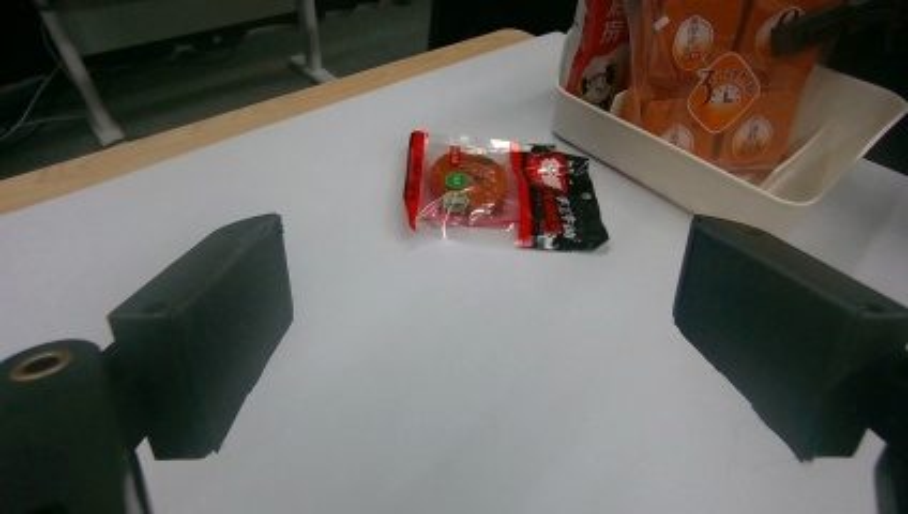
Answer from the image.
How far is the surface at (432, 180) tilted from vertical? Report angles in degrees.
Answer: 74°
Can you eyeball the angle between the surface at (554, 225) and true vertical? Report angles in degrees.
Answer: 79°
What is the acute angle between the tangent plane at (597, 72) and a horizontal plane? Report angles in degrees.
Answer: 84°
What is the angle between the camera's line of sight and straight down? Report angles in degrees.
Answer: 44°
